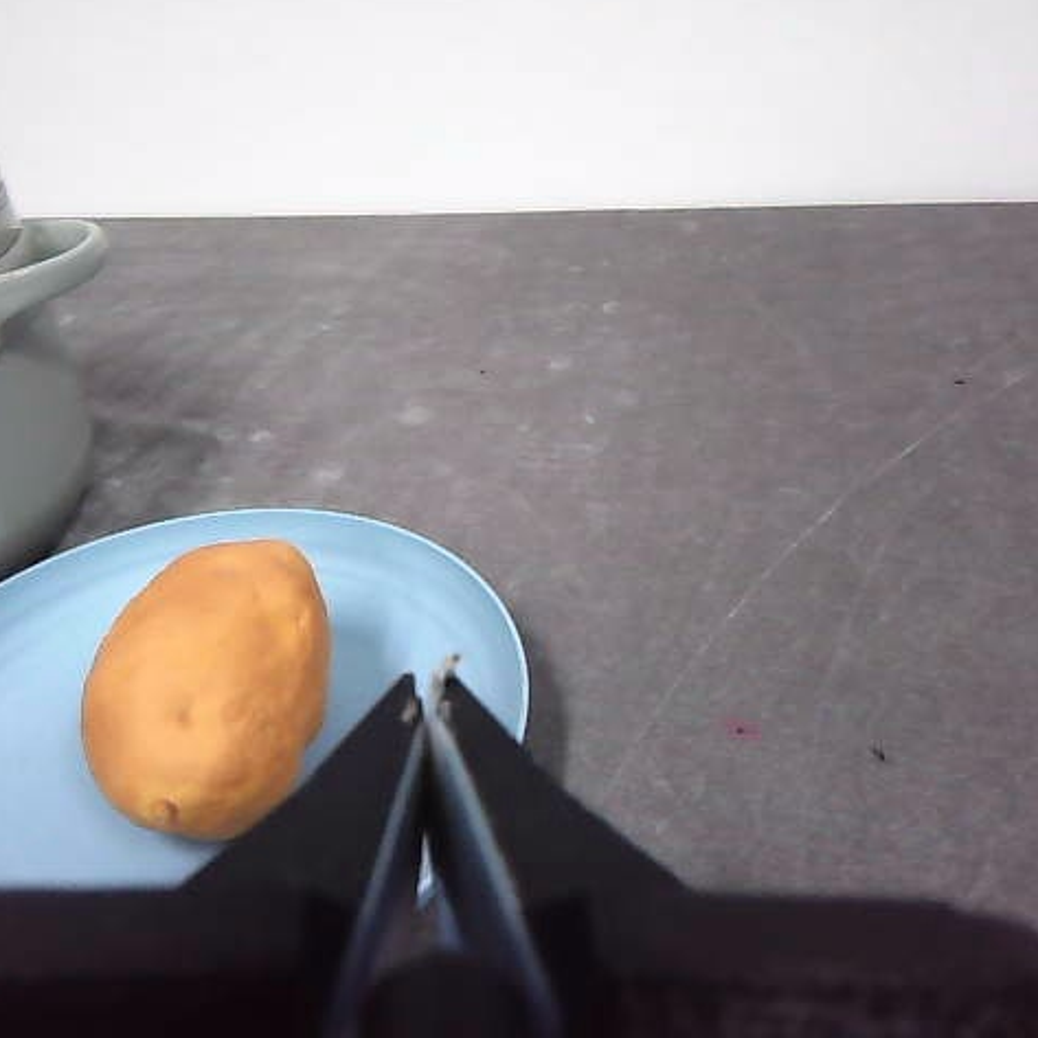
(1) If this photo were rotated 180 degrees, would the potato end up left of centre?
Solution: no
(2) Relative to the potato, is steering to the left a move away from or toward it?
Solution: toward
